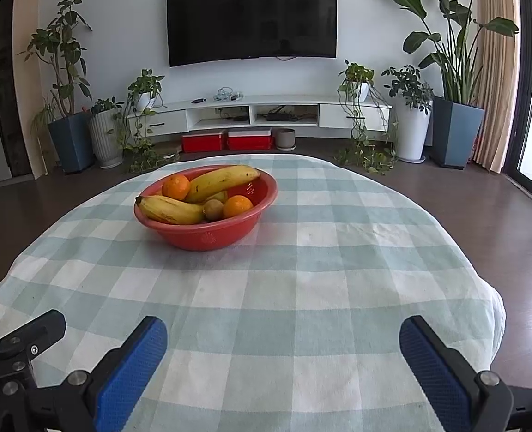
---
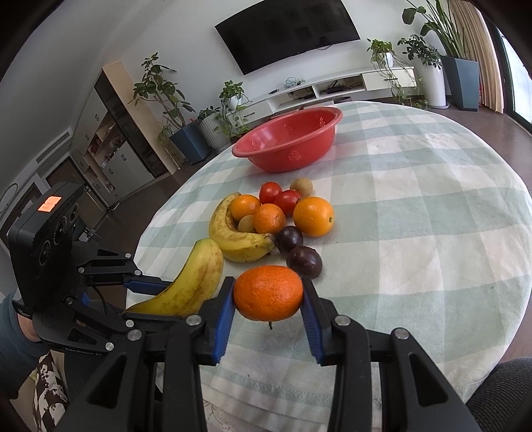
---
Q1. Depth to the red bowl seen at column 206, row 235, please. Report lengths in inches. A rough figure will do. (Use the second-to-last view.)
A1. 12

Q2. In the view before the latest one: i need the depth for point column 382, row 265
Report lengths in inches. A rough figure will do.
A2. 12

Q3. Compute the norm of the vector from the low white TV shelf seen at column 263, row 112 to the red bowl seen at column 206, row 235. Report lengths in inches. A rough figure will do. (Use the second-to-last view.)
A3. 81

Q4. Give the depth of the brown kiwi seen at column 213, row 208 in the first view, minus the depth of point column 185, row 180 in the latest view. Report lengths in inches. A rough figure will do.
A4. -78

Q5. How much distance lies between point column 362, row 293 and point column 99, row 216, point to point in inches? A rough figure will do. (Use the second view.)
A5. 232

